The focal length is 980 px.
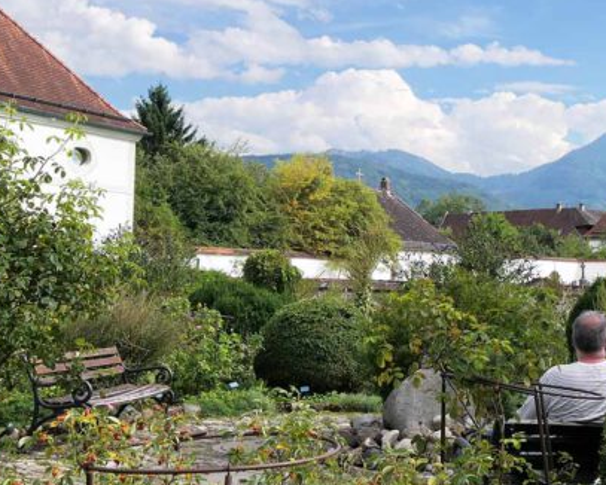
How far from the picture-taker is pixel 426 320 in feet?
17.8

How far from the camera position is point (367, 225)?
4424cm

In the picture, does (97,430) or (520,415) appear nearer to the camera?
(97,430)

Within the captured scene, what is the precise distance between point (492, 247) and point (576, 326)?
16363 millimetres

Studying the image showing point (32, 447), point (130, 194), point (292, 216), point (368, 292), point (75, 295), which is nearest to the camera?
point (75, 295)

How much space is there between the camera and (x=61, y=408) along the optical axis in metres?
8.65

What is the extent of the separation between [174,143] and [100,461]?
1677 inches

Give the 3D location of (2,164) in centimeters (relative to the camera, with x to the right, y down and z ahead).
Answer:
(-137, -36, 462)

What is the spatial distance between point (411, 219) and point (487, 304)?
2156 inches

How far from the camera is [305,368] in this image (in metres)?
13.3

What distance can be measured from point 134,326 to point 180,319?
1.56 metres

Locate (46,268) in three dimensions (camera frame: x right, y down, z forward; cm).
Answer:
(-114, 11, 453)

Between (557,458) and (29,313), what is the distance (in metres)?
2.88

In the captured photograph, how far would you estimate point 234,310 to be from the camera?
16.4m

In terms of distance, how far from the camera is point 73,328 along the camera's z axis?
37.1 feet

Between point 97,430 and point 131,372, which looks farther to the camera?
point 131,372

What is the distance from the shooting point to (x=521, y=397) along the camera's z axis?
9.36 meters

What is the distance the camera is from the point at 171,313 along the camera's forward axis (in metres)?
13.8

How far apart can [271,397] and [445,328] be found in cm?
694

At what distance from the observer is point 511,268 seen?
22868mm

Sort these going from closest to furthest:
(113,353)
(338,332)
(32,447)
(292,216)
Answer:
(32,447) → (113,353) → (338,332) → (292,216)

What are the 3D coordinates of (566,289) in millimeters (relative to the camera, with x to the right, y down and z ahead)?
(6612, 1190, 24370)

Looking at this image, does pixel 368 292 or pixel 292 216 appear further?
pixel 292 216
